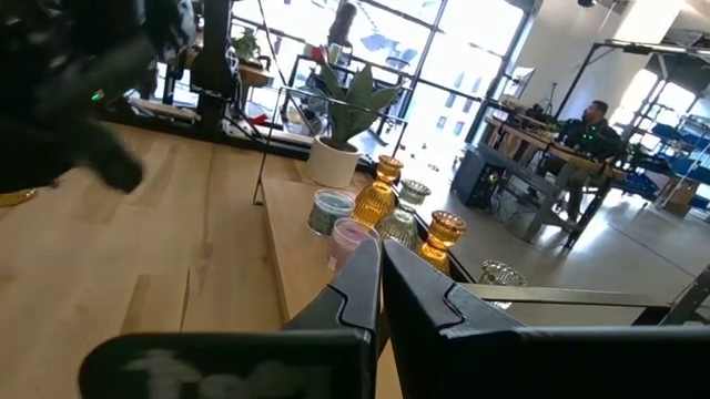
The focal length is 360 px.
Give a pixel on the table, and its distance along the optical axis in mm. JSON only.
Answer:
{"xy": [535, 139], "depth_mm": 2998}

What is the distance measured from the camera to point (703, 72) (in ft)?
12.514

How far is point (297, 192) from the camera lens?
1.766 feet

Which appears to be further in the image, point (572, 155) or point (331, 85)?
point (572, 155)

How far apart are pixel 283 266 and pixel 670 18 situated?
5363mm

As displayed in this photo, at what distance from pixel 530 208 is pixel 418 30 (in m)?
2.343

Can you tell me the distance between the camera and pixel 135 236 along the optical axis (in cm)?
40.4

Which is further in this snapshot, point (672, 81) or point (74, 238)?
point (672, 81)

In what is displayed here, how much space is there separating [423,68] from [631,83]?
231.7 centimetres

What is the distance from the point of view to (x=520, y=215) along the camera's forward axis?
11.174 feet

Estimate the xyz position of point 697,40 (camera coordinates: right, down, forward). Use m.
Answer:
(3.724, -1.708, 3.866)

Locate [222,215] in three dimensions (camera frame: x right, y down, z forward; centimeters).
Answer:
(-17.9, 2.3, 49.8)

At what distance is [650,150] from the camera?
13.251 feet

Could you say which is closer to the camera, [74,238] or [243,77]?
[74,238]

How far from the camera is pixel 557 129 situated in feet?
10.466

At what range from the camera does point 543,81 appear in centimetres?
428.6

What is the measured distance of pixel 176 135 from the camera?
69.7cm

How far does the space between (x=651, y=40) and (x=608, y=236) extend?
2.242m
